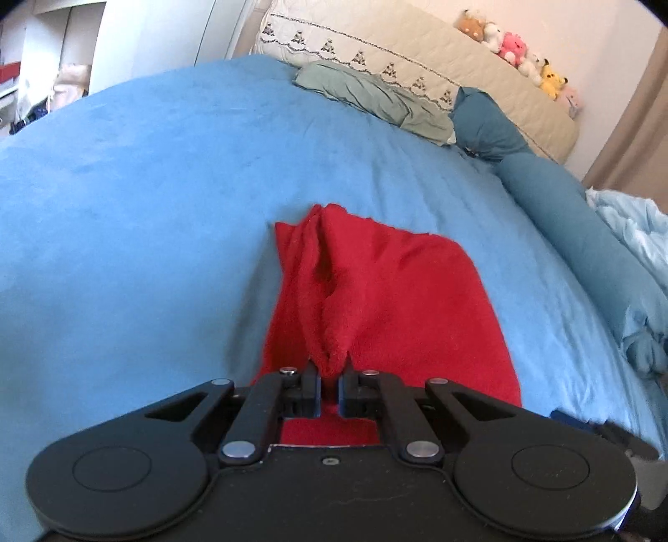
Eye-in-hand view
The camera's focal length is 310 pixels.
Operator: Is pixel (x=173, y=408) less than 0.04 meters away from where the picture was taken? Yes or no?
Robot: No.
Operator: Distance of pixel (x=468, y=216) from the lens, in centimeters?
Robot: About 57.4 centimeters.
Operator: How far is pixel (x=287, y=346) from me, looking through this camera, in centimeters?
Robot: Depth: 19.3 centimeters.
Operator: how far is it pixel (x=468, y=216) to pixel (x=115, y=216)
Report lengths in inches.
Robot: About 23.3 inches.
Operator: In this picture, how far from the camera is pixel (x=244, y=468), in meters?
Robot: Around 0.055 meters.
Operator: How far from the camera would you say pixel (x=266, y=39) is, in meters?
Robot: 1.133 meters from the camera.
